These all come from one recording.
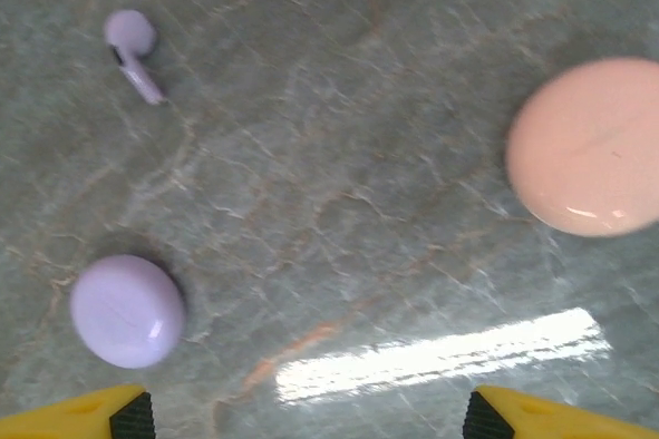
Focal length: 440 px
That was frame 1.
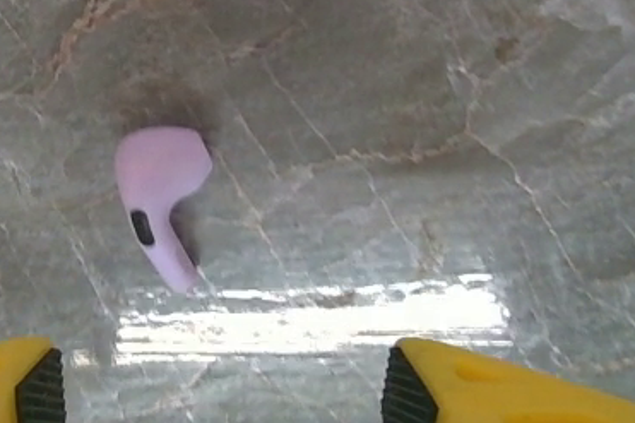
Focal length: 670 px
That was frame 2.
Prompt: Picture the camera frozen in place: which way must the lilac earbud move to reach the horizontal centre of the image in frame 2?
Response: right

